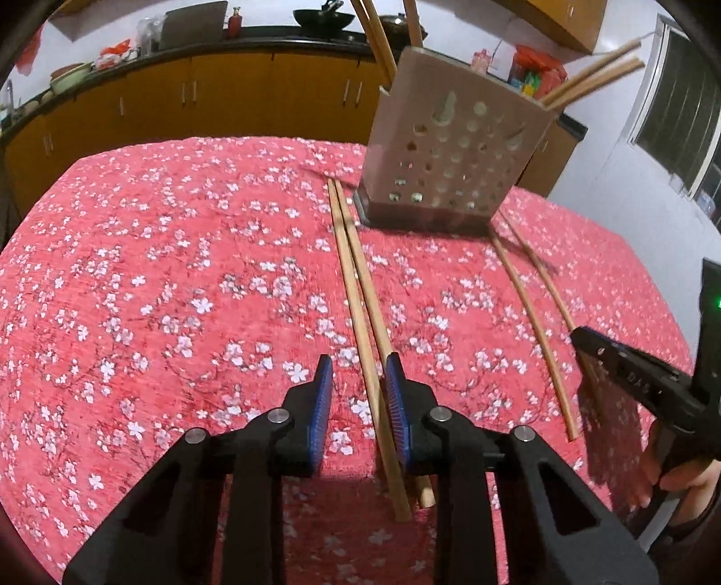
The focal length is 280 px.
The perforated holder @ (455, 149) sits 7 in from the camera.
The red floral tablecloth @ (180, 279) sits 6 in from the camera.
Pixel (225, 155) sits 10 in from the camera.
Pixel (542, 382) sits 6 in from the camera.
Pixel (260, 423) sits 3 in from the camera.
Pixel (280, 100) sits 39 in from the camera.
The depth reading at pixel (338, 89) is 39 in.
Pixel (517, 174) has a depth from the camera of 8 in.
